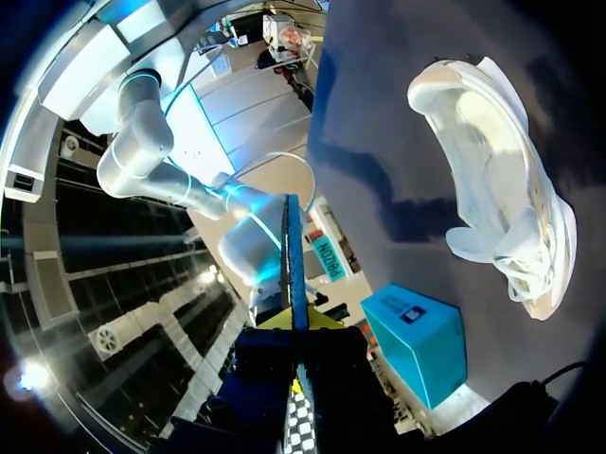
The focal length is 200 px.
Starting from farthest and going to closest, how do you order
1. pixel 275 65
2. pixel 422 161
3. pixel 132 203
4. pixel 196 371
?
pixel 132 203
pixel 196 371
pixel 275 65
pixel 422 161

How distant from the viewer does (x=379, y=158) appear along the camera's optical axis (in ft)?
1.269

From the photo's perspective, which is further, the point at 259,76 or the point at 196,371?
the point at 196,371

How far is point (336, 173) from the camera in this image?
67.1cm

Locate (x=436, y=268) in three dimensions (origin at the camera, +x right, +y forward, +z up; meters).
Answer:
(0.294, 0.362, -0.080)

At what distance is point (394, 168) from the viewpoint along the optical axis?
35.7 cm

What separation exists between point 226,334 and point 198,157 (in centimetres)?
607.1

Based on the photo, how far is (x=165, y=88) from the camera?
36.3 centimetres

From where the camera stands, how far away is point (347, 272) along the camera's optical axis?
173.7cm

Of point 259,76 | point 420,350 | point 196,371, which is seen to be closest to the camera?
point 420,350

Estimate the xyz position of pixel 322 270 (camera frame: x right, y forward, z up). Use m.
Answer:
(0.189, 1.791, -0.357)

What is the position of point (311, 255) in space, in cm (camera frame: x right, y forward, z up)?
(8.5, 179.8, -21.8)

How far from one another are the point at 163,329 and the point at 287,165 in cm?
453.5

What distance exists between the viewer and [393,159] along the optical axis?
343 millimetres

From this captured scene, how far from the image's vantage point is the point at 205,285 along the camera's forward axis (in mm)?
6022

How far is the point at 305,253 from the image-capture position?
1815mm

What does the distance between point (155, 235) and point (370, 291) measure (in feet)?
18.850

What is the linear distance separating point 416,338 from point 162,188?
668mm

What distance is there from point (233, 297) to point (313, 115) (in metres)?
7.352

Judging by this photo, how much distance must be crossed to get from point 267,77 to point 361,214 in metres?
2.530

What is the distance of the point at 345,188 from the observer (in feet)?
2.192

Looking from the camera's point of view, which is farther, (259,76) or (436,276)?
(259,76)

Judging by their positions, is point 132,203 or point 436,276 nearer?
point 436,276
